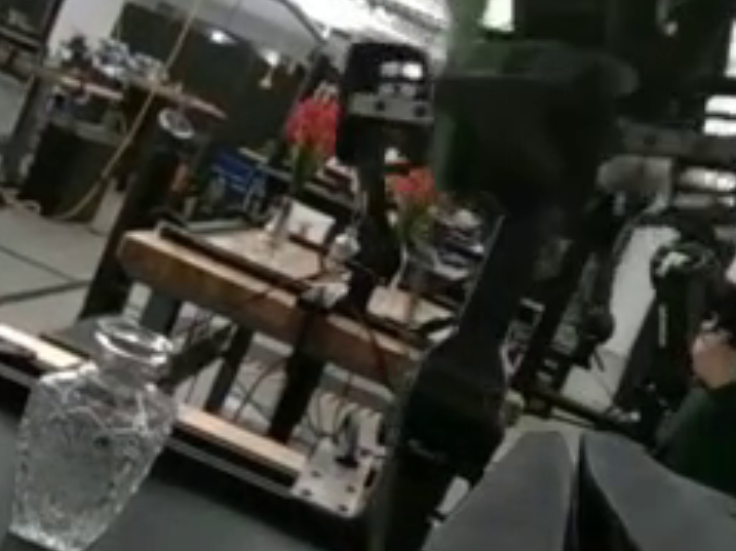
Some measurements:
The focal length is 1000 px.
What's the camera depth reading for the spot at pixel (x=53, y=186)? Roughly is fine.
Around 5572mm

What's the camera depth reading for the spot at pixel (x=53, y=53)? Roughly is fine.
Around 5433mm

What's the camera depth reading for the spot at pixel (x=466, y=410)? Roughly is fine.
Around 700mm

What's the camera depth reading for the spot at pixel (x=488, y=506)? Roughly is fine.
Around 83mm

What's the camera depth reading for the spot at pixel (x=417, y=103)? Roughly is fine.
Around 435mm

What's the camera depth reading for the spot at pixel (x=423, y=66)? Roughly is fine.
Around 438mm

Tell me how far into the scene the spot at pixel (x=420, y=475) sits, measured from the camera. Roughly is fine.
Around 726mm

Report the point-to-point distance between the spot at pixel (x=53, y=186) and the spot at pixel (x=423, y=66). Roughly is fine.
Around 5413mm

